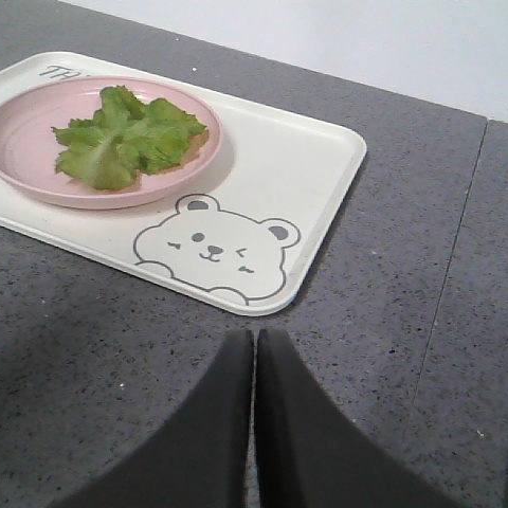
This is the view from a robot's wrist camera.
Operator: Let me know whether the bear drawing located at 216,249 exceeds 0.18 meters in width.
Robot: No
